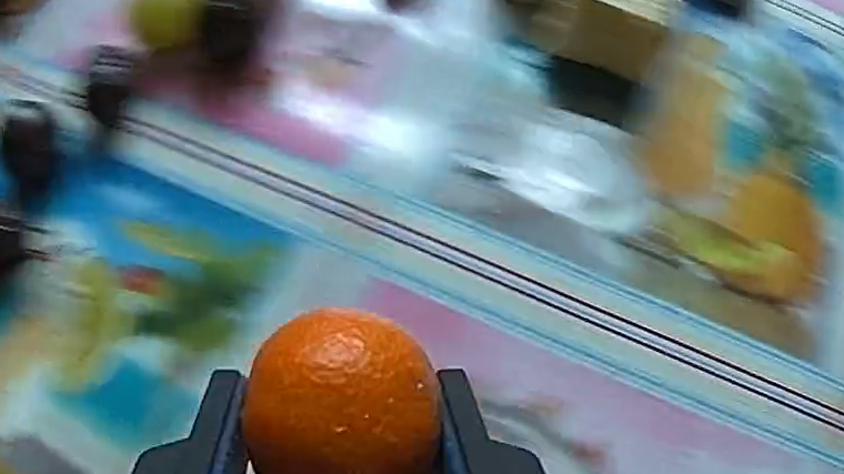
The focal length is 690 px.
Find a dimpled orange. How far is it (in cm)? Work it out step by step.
Location: (343, 393)
Edge pixels: (241, 417), (439, 417)
Size in the image = 439 - 241 = 198 px
Real size ~ 3.1 cm
Depth = focal length * real size / size in the image = 690 * 3.1 / 198 = 10.8 cm
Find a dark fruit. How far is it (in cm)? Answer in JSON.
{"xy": [29, 133], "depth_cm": 19.2}
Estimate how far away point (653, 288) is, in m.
0.17
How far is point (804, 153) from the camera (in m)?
0.18
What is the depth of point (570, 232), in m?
0.18
